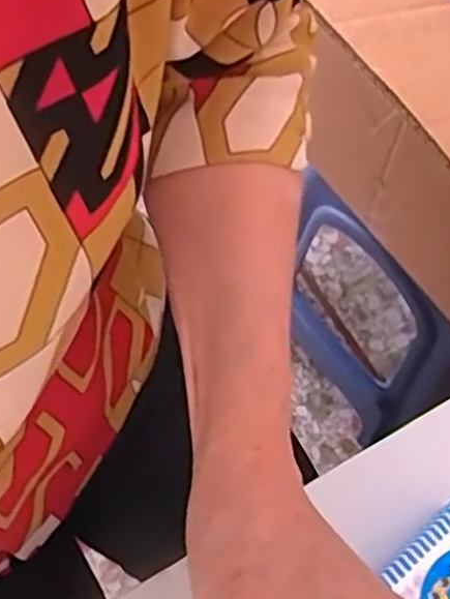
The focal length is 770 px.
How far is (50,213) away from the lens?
25.3 cm

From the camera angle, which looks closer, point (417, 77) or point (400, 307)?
point (417, 77)

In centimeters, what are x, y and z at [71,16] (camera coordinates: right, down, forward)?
(-4.1, -7.5, 22.3)

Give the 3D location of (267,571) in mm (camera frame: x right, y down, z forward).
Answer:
(13, 83, 226)

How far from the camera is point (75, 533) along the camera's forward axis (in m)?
0.56

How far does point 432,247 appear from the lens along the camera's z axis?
64.7 centimetres

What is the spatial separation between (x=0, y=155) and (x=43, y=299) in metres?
0.05

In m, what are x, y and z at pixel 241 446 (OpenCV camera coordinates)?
(0.006, 0.050, 0.257)

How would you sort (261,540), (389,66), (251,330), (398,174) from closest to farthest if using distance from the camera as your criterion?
1. (261,540)
2. (251,330)
3. (389,66)
4. (398,174)

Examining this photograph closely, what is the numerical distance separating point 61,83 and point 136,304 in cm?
23.0

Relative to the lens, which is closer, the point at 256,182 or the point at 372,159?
the point at 256,182

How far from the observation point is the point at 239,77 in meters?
0.33

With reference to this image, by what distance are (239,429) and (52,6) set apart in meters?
0.14

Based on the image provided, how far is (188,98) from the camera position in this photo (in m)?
0.33

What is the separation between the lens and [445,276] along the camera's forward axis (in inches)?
25.66

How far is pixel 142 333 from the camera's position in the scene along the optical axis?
1.520 feet

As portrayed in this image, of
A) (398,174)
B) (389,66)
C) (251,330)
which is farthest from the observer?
(398,174)

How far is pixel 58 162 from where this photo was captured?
24.4cm

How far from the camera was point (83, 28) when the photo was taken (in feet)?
0.74

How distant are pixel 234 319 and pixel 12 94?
10.7 cm

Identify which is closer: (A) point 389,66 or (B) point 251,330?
(B) point 251,330

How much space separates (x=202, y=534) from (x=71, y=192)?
0.12m

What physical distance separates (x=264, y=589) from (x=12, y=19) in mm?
174
